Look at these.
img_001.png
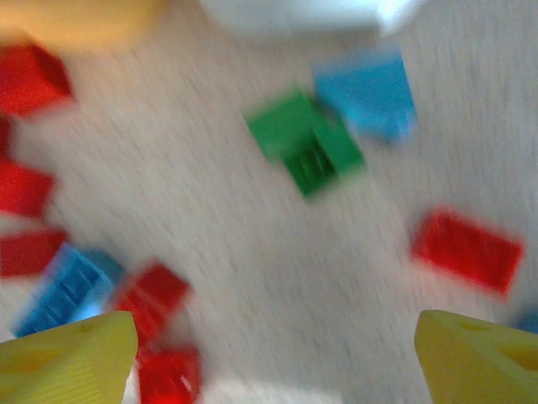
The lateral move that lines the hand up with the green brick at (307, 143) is 0.019 m to the right.
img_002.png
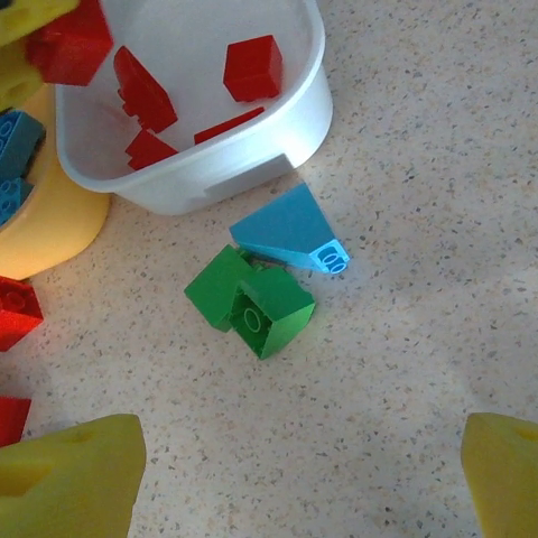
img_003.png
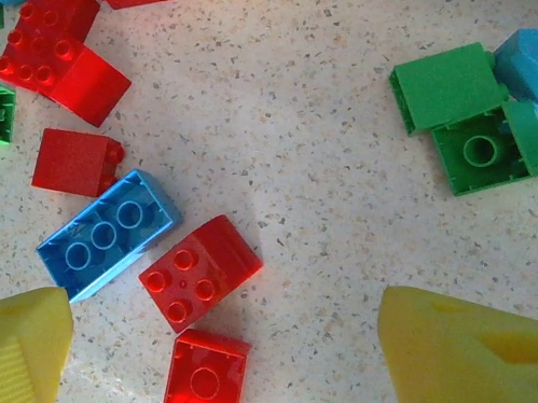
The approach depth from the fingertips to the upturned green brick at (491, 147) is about 0.089 m.
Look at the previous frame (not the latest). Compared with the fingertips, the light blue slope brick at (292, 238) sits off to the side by 0.004 m to the left.
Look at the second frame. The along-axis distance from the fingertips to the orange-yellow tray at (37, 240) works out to 0.181 m.
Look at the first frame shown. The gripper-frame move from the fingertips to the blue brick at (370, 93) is 0.051 m to the right, 0.048 m up and 0.114 m forward.
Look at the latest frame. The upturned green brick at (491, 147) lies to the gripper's right.
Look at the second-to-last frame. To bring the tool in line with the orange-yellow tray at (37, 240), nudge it left.
